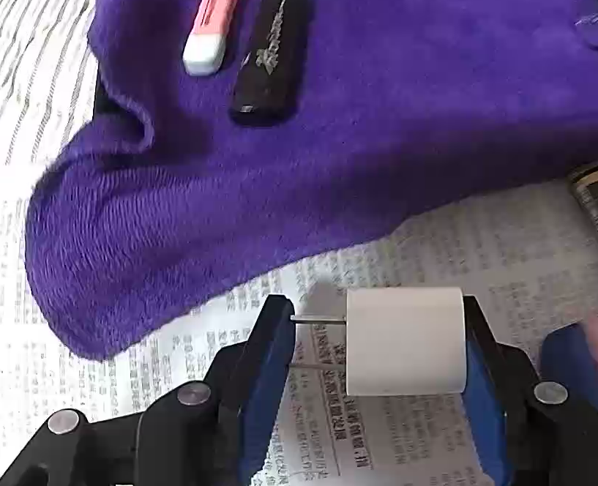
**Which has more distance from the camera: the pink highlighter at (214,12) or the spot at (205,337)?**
the pink highlighter at (214,12)

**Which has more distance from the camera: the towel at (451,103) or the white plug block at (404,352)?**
the towel

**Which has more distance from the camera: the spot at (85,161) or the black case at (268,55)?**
the black case at (268,55)

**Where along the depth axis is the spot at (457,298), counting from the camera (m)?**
0.100 meters

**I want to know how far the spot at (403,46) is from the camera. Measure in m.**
0.182 meters

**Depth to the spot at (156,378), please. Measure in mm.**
138 millimeters

